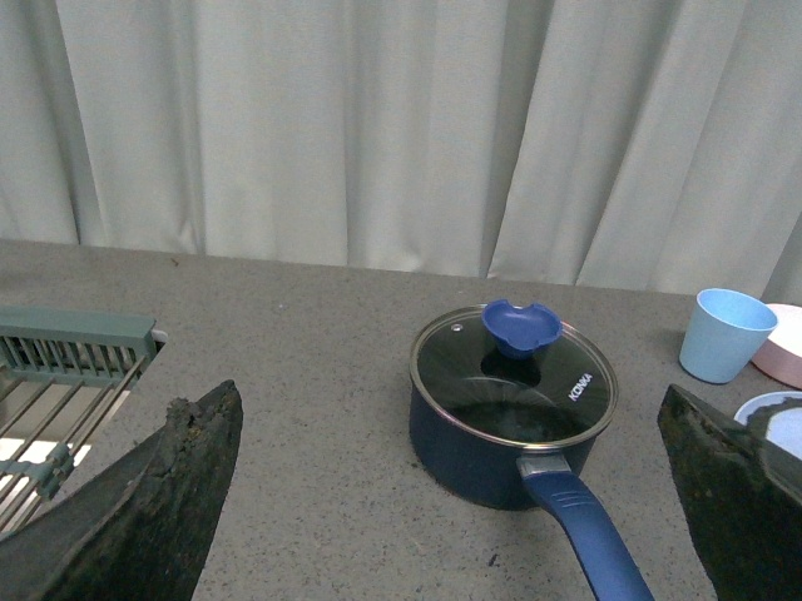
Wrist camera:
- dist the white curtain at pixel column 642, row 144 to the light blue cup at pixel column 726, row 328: 0.23 m
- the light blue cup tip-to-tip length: 0.11 m
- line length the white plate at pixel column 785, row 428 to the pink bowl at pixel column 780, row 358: 0.09 m
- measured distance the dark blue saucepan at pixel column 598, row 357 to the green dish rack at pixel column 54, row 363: 0.62 m
